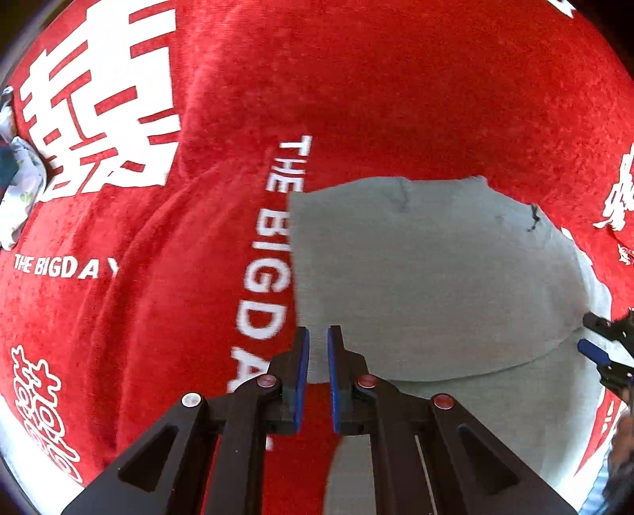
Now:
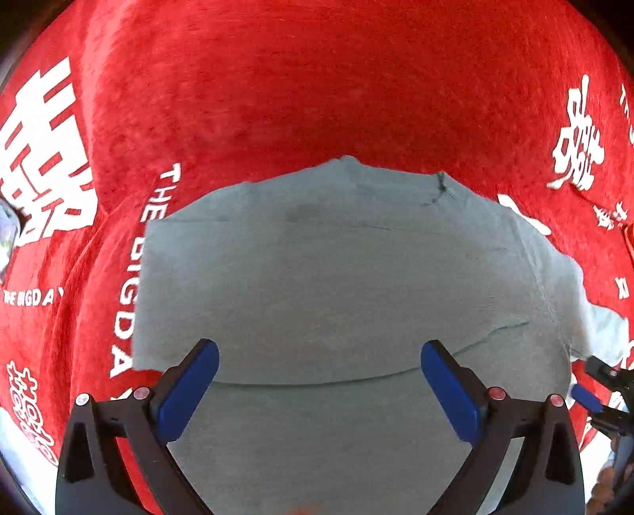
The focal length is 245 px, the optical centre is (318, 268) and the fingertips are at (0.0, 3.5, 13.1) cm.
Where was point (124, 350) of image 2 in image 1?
[261, 354]
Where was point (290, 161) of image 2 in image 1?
[435, 168]
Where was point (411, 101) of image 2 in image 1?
[540, 147]
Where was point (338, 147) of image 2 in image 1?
[478, 167]
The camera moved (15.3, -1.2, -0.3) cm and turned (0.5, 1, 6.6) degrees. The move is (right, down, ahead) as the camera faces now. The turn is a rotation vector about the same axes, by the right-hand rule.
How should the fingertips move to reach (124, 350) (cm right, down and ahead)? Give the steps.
In image 1: (261, 354)
Lens distortion: too large to triangulate
Estimated depth: about 17.5 cm
Right of the camera: about -19.2 cm
Down from the camera: about 8.1 cm
From the fingertips = (right, down, depth) - fingertips = (-19.2, 8.1, 17.5) - (0.0, 3.5, 13.1) = (-19.2, 4.6, 4.4) cm
Between the fingers? no
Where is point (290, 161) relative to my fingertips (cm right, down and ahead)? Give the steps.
In image 1: (435, 168)
Lens distortion: too large to triangulate
Estimated depth: about 25.5 cm
Right of the camera: about -3.1 cm
Down from the camera: about -11.9 cm
From the fingertips = (right, down, depth) - fingertips = (-3.1, -11.9, 25.5) - (0.0, 3.5, 13.1) = (-3.1, -15.4, 12.4) cm
Between the fingers? no
